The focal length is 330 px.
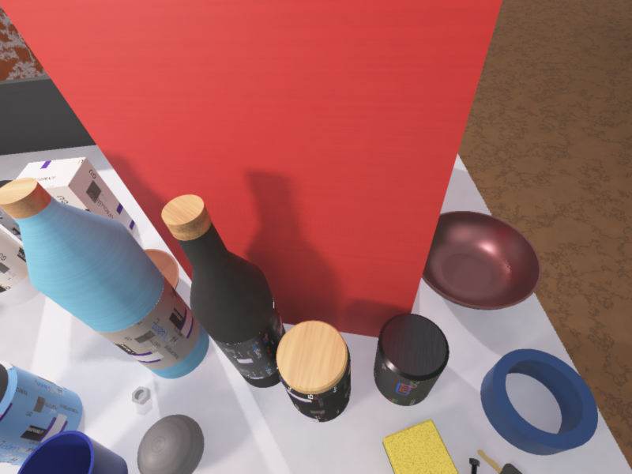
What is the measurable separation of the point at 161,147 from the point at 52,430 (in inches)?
14.65

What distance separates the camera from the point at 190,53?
0.678ft

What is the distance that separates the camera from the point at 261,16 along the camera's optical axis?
18.3 centimetres

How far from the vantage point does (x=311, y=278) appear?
385mm

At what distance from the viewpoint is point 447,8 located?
16.4 centimetres

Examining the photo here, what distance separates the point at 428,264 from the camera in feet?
1.748

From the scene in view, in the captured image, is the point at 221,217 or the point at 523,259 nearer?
the point at 221,217

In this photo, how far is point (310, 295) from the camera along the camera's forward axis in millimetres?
416

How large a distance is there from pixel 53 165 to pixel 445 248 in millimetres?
643

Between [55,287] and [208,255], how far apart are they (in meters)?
0.141

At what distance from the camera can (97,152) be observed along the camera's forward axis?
83.9 centimetres

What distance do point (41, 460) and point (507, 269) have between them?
2.064 feet

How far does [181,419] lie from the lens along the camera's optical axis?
1.236ft

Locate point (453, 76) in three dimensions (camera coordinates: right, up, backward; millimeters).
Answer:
(77, 90, -187)

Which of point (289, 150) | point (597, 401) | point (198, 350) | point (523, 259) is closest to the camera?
point (289, 150)

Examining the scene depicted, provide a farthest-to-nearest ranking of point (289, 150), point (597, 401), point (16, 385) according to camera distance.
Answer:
1. point (597, 401)
2. point (16, 385)
3. point (289, 150)

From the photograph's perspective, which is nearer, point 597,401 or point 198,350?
point 198,350

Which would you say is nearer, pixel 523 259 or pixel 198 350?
pixel 198 350

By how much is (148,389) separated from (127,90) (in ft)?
1.268

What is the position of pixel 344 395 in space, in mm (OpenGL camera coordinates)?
(31, -174, -367)

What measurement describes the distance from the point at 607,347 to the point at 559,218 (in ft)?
2.290

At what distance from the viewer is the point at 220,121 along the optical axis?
0.792 ft

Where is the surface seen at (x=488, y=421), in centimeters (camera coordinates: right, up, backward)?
(20.6, -22.0, -39.8)
